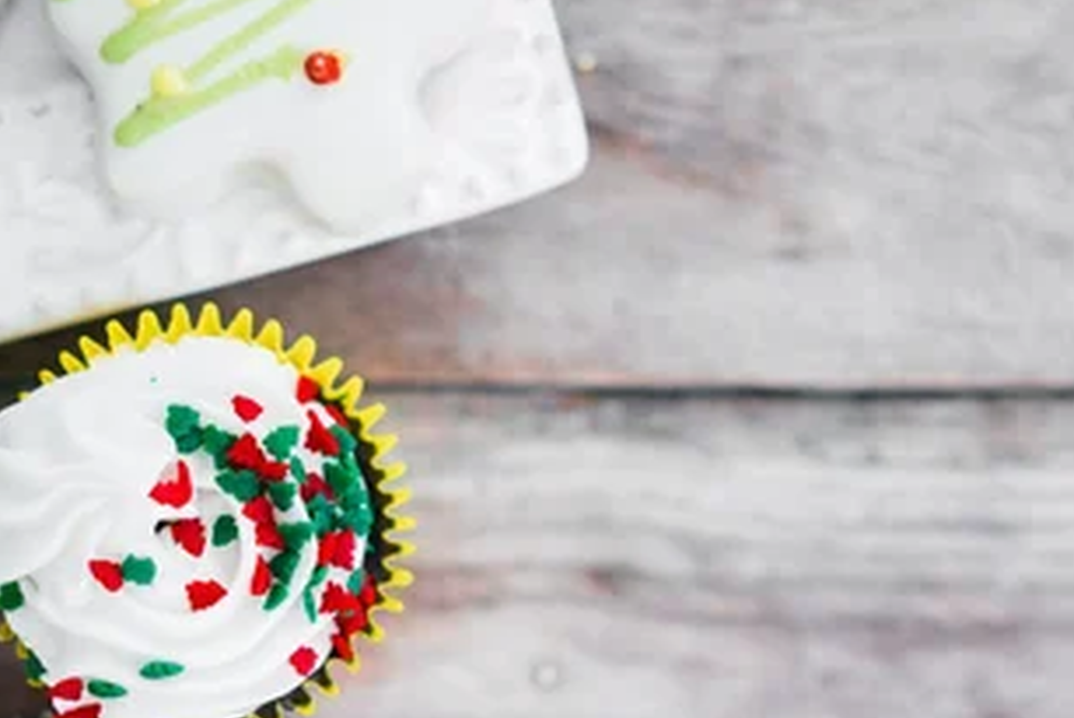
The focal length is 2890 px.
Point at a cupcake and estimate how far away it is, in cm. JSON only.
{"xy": [183, 530], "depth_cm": 42.2}
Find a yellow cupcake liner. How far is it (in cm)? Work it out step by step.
Location: (372, 464)
Opposite edges: (208, 302), (358, 667)
Size in the image = sqrt((358 - 208)**2 + (667 - 302)**2) = 395 px
Real size ~ 6.2 cm
Distance from the camera = focal length * real size / size in the image = 2890 * 6.2 / 395 = 45.4 cm
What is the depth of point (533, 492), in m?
0.49
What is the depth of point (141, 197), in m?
0.44
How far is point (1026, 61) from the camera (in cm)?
48.9
